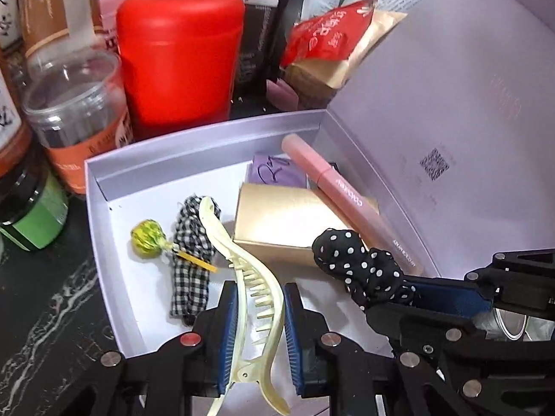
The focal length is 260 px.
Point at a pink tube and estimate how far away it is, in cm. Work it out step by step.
Pixel: (340, 193)
Edges: (343, 214), (363, 196)
Span in the image = sqrt((363 - 343)**2 + (214 - 196)**2) = 27 px
Physical span ~ 1.8 cm
Distance from the camera = focal length * physical span / span in the image = 260 * 1.8 / 27 = 17.3 cm
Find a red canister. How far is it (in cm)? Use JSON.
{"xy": [178, 56], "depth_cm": 14.9}
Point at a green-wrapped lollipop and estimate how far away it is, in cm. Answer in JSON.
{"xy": [148, 238], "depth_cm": 17.6}
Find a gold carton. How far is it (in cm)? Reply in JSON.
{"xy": [280, 227], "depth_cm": 16.4}
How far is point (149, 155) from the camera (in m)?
0.188
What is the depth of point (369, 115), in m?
0.201
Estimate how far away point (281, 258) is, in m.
0.177
